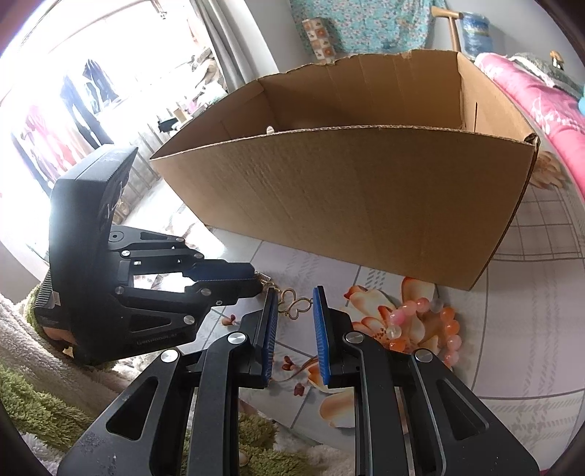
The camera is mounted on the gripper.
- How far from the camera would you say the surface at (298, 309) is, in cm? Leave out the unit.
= 15.9
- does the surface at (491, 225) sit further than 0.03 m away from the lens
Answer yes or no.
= yes
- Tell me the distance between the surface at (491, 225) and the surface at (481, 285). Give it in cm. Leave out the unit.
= 7.2
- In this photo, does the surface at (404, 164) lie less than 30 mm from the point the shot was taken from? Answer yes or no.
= no
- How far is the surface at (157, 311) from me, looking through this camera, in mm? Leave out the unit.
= 110
